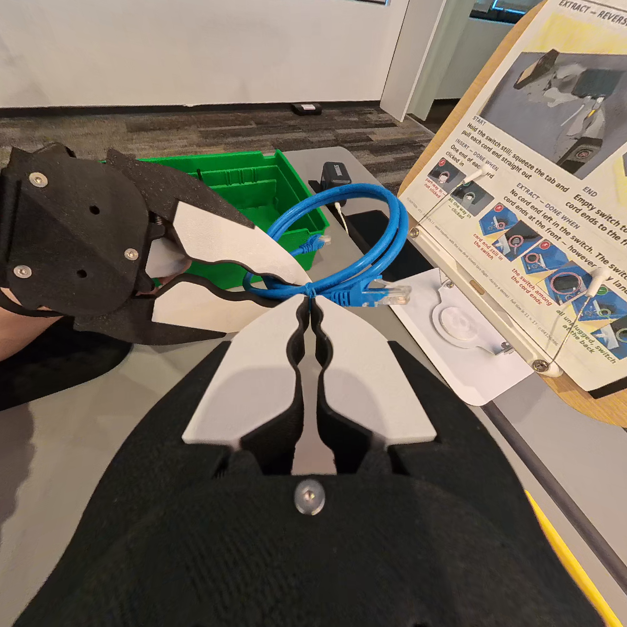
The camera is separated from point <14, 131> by 176.8 centimeters.
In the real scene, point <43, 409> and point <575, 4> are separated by 63.3 centimeters, point to point.
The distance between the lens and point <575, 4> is 21.8 centimeters.
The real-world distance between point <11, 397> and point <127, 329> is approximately 27.8 centimeters.
